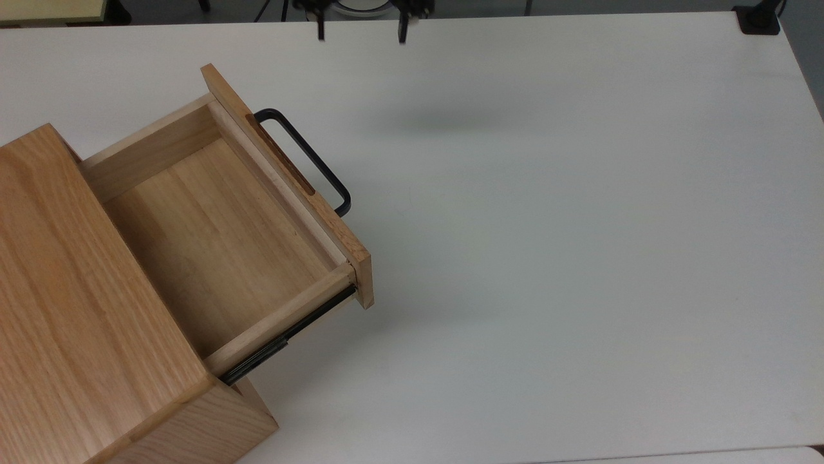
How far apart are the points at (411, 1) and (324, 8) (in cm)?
9.5
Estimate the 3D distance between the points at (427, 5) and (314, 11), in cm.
12.2
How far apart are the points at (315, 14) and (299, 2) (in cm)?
2.2
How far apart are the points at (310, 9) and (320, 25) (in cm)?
2.1
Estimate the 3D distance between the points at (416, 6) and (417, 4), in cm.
0.2
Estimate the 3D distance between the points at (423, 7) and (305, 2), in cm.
12.5
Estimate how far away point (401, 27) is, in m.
0.644
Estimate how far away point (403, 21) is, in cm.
63.7
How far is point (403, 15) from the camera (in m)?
0.627
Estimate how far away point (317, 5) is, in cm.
60.8
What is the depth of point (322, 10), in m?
0.615
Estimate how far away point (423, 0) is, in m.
0.612
